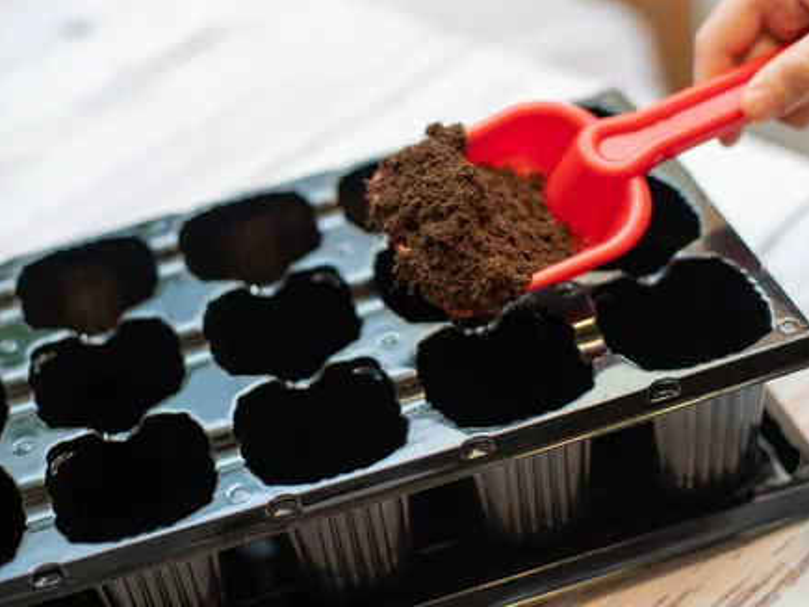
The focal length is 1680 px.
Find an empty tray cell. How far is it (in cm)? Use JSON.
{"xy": [683, 316], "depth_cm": 53.2}
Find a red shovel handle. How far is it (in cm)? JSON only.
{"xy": [693, 117], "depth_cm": 53.3}
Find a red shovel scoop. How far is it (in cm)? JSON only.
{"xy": [615, 158], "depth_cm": 52.8}
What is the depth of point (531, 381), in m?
0.512
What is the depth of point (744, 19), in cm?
56.4
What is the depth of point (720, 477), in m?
0.521
